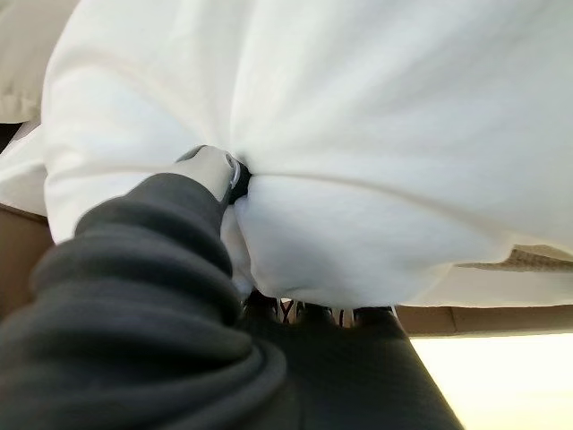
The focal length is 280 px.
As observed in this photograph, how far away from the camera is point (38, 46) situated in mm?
397

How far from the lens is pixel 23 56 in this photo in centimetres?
40.2
